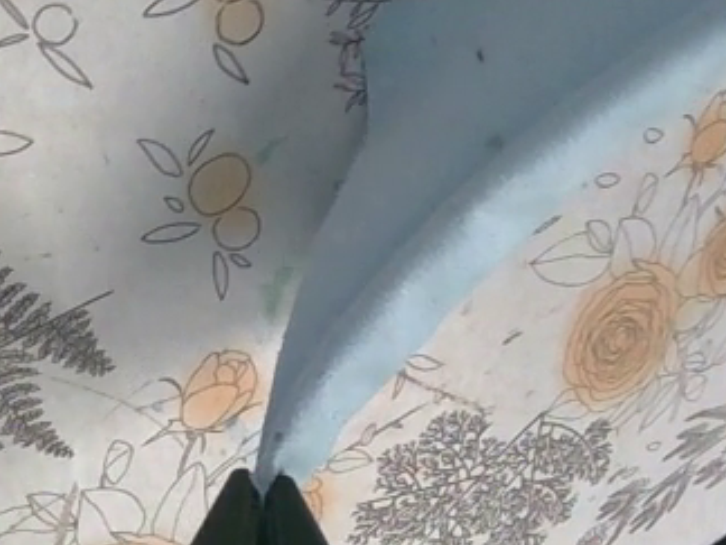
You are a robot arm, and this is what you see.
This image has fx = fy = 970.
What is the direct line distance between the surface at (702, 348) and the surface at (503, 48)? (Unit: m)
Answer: Around 0.158 m.
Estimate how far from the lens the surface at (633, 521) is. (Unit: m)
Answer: Roughly 0.297 m.
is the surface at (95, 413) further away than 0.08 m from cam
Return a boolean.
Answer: true
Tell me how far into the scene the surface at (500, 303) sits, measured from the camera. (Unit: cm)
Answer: It's about 23.1 cm away.
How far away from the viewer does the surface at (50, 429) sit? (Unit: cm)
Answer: The surface at (50, 429) sits about 18.0 cm away.
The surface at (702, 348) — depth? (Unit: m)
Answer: Around 0.281 m.
